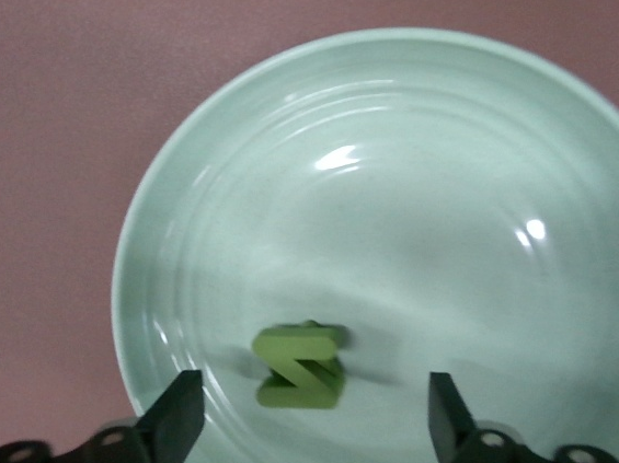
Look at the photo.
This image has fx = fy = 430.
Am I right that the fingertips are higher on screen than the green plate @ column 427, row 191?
no
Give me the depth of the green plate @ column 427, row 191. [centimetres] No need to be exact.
~16 centimeters
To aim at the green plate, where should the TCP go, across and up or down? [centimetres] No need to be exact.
4 centimeters to the right, then 8 centimeters up
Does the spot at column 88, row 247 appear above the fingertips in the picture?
yes
